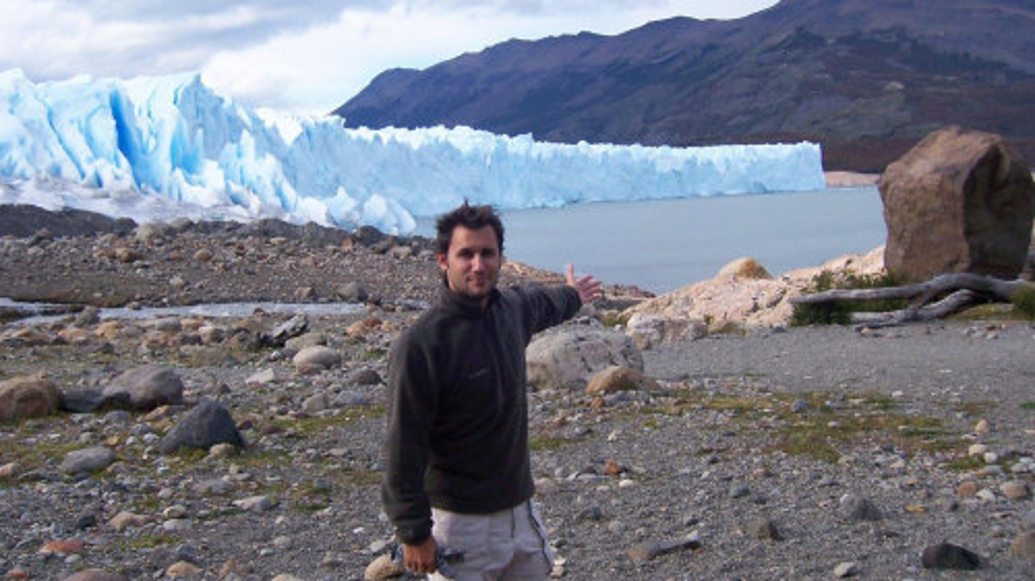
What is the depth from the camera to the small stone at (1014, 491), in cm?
467.2
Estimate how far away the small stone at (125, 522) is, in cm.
475.8
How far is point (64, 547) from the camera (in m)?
4.418
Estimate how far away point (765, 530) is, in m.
4.340
